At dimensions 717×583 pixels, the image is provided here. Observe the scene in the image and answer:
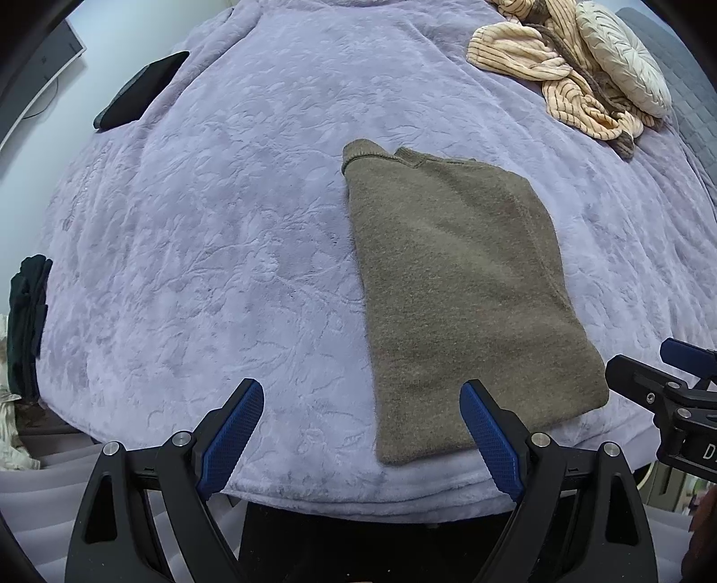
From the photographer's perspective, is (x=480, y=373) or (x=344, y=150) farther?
(x=344, y=150)

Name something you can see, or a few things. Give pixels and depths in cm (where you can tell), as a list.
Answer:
- olive-brown knit sweater [462, 287]: 20.0 cm
- striped cream garment [551, 76]
- round cream cushion [623, 58]
- lilac bedspread [224, 233]: 27.5 cm

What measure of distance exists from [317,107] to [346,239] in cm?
24.0

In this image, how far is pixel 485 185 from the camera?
0.232m

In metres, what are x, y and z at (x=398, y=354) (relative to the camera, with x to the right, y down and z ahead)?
(0.026, 0.034, 0.189)

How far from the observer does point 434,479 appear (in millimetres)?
200

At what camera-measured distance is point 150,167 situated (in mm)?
313

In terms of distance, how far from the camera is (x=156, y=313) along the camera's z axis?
249 mm

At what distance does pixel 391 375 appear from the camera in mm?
189

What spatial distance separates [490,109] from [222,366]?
518mm

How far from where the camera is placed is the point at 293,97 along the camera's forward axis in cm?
33.7

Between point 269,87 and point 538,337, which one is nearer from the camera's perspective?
point 538,337

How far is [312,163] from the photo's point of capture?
299 millimetres

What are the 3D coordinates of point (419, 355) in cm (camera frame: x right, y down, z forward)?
(4.1, 3.5, 18.8)

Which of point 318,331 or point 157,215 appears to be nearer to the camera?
point 318,331

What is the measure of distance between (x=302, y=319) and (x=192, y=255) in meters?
0.156

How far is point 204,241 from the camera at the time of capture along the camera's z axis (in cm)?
27.3

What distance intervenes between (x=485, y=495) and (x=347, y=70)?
0.636m
